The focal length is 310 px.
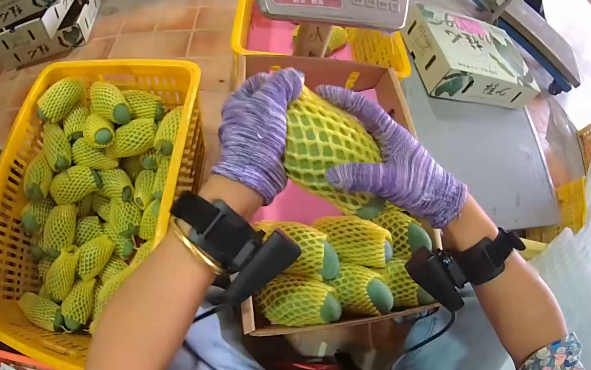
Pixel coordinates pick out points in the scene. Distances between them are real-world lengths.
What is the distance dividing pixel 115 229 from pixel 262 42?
736mm

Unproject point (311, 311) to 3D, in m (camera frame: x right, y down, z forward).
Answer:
(0.019, 0.152, 0.345)

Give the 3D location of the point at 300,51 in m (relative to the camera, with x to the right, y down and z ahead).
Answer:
(0.009, -0.245, 0.522)

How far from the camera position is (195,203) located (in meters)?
0.20

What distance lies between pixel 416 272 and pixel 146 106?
59.9 centimetres

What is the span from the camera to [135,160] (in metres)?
0.65

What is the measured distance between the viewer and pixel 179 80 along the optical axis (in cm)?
60.9

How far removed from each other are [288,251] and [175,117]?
457mm

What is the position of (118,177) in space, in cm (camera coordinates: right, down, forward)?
(-38.4, -1.9, 58.0)

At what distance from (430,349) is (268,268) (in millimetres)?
339

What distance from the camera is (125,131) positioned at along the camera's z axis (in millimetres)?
541

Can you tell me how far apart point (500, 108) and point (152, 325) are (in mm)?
1124

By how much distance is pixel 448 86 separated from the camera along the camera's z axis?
2.345ft

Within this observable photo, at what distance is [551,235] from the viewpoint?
80.4 centimetres

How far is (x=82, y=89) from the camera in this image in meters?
0.54

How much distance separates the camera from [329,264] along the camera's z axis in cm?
36.5

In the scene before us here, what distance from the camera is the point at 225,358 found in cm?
29.1

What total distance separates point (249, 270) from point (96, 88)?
564 millimetres
